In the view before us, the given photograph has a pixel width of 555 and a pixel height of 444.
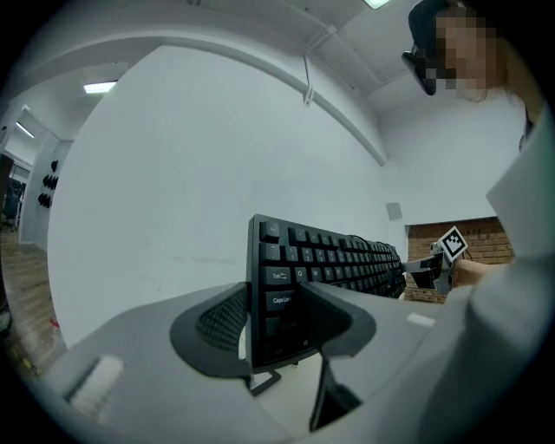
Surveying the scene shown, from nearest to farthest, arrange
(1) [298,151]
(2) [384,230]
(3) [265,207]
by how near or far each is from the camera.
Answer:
(3) [265,207] → (1) [298,151] → (2) [384,230]

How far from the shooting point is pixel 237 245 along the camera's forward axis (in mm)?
447

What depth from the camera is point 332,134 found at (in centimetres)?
81.0

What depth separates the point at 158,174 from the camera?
1.086ft

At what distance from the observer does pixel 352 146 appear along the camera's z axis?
94.9cm

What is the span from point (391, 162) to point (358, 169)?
911 millimetres

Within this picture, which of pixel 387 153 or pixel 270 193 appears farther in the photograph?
pixel 387 153

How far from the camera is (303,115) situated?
0.678 meters

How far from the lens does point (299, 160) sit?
2.039 ft

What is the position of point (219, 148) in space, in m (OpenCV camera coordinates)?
(-0.213, -0.273, 0.436)

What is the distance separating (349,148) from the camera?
90.6 centimetres

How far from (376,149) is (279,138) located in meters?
1.301

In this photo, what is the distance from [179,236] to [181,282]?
0.491 feet

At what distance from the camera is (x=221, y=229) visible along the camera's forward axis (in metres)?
0.426

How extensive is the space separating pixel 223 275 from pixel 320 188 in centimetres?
61.4

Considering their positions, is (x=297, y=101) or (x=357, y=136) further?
(x=357, y=136)

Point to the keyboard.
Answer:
(321,264)

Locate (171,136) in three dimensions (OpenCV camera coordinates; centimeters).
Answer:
(-37.9, -30.5, 34.8)
